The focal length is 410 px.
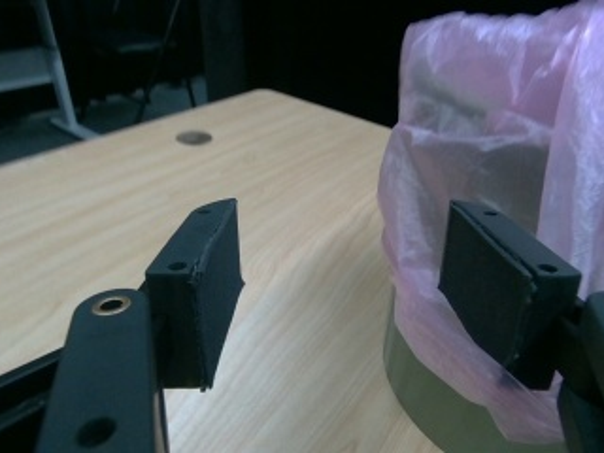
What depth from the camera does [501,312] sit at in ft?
0.268

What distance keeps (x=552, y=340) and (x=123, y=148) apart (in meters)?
0.543

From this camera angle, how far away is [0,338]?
278 mm

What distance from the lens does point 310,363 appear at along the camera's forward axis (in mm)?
283

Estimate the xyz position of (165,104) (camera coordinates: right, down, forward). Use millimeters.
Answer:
(-797, -709, 2396)

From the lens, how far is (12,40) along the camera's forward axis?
1865 millimetres

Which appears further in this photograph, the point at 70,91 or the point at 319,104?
the point at 70,91

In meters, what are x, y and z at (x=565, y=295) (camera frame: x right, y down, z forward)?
(0.048, 0.012, 0.073)

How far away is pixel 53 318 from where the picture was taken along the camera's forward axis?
0.297 meters

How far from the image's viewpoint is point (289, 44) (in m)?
1.473

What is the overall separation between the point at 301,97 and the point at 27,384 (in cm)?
155.6

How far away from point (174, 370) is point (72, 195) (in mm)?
414

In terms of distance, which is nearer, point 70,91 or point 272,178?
point 272,178

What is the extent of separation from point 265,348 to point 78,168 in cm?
33.1

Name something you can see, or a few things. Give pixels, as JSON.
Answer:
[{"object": "bag", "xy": [559, 123]}]

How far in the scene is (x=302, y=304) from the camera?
1.075ft

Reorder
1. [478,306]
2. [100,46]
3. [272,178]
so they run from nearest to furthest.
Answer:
[478,306] < [272,178] < [100,46]

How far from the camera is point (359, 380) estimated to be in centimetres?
27.6
